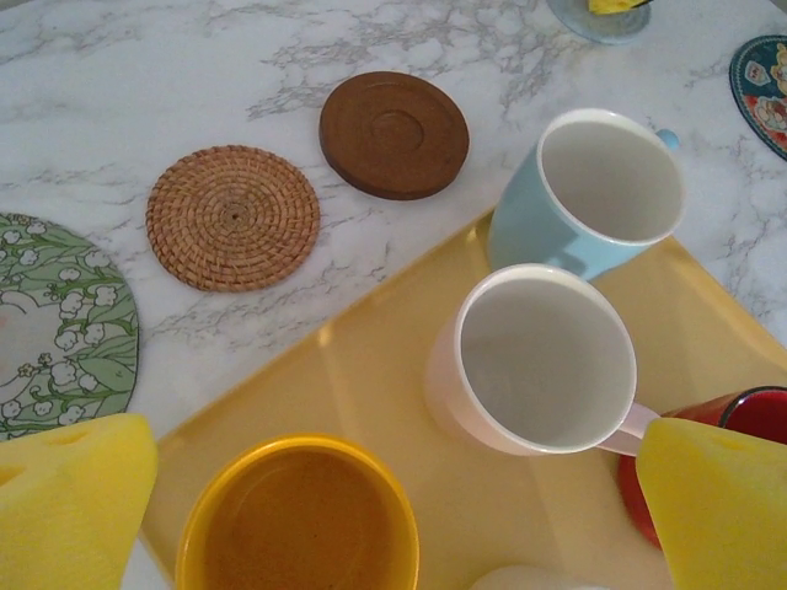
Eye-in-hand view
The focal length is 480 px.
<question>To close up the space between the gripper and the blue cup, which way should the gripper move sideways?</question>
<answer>right</answer>
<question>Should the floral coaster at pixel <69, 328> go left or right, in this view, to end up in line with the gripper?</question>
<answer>right</answer>
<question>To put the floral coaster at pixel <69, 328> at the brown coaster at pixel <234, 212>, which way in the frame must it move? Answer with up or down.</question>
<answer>up</answer>
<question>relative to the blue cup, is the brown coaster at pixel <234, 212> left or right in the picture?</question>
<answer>left</answer>
